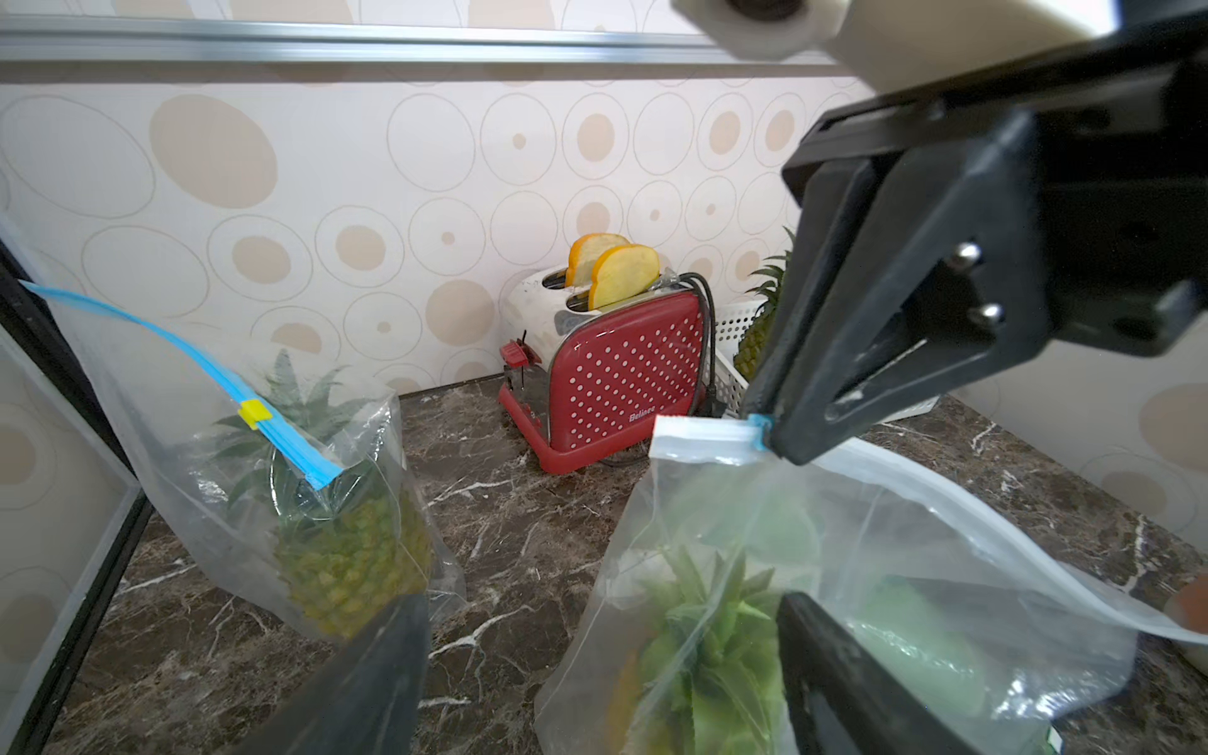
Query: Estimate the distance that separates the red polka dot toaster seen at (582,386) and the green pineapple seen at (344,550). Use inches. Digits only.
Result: 10.3
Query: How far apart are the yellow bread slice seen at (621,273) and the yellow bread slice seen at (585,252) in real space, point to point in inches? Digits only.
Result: 2.4
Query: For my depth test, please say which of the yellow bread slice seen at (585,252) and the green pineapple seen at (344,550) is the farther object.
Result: yellow bread slice
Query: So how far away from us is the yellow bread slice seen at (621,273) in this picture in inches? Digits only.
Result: 20.0
